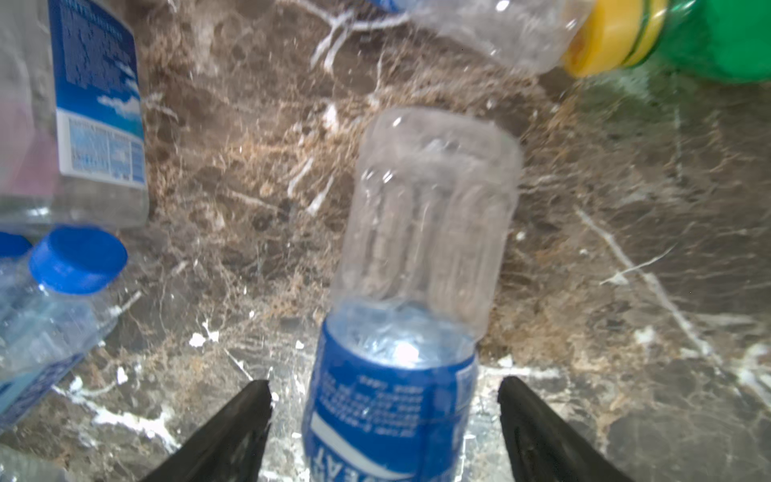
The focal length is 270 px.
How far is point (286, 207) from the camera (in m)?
0.153
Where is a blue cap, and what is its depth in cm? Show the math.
Location: (78, 258)
Opposite edges: (77, 294), (78, 227)
Size in the image = √((78 - 77)² + (294 - 227)²) = 67 px
True size ≈ 3.2 cm
Distance from the camera = focal length × true size / size in the image = 270 × 3.2 / 67 = 12.9 cm
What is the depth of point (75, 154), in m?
0.127
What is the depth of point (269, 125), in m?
0.155
